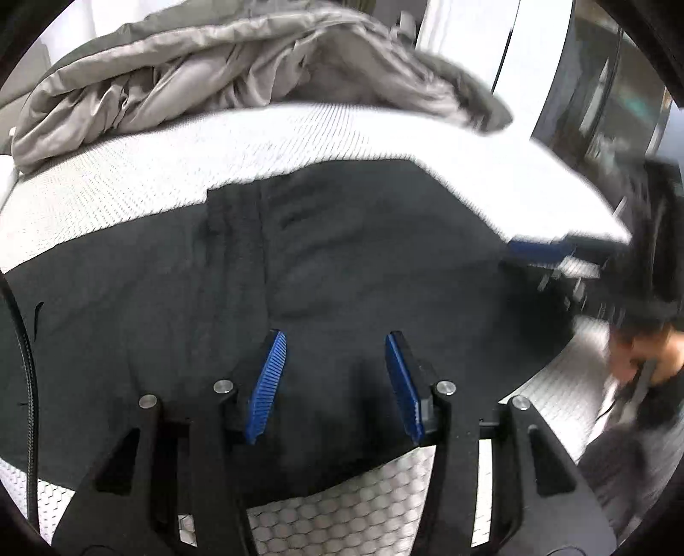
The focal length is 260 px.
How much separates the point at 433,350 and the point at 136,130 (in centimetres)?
60.1

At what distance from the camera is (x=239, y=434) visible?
0.060m

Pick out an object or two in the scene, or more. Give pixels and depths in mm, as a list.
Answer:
- black fabric pants [342,265]: 208 mm
- rumpled grey quilted blanket [193,73]: 338 mm

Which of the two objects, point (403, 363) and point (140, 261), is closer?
point (403, 363)

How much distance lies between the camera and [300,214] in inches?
9.34

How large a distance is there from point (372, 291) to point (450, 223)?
13.8 cm

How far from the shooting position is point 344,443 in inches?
4.85

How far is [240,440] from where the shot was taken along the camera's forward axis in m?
0.061

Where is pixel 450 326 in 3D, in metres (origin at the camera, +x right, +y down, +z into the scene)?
(0.084, 0.039, 0.178)

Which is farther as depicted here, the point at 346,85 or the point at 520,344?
the point at 346,85

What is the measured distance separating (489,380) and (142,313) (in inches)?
10.22

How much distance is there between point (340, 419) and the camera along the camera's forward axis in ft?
0.436

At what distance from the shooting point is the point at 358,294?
0.192m

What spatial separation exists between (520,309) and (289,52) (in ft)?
1.971

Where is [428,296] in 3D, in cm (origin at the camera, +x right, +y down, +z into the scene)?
(7.2, 1.9, 19.5)

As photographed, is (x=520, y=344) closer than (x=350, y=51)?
Yes

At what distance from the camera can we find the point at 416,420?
0.067 meters

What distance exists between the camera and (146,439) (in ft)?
0.155
